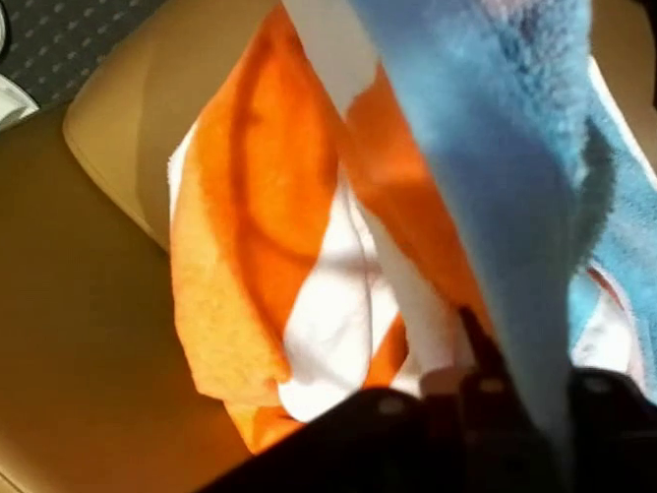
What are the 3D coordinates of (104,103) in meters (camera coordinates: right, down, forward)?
(-0.166, -0.106, 0.558)

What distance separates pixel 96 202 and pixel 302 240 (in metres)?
0.22

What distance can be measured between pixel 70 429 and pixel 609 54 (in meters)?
0.40

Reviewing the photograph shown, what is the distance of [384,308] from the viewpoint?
39.7 centimetres

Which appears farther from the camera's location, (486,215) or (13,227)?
(13,227)

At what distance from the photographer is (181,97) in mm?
533

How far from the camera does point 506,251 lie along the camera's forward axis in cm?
14.1

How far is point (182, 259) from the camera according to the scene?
1.437ft

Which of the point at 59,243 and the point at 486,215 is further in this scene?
the point at 59,243

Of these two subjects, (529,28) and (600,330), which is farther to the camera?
(600,330)

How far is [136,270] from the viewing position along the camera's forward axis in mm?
553

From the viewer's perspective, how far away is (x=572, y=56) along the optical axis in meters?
0.16

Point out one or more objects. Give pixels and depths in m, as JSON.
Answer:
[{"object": "towel", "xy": [471, 180], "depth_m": 0.144}]

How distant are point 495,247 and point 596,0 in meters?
0.38

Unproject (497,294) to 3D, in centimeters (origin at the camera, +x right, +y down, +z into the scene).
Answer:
(3.3, 0.9, 13.9)

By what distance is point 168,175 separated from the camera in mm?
546

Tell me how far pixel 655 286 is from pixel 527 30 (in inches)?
15.13

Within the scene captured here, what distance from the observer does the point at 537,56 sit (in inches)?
6.22
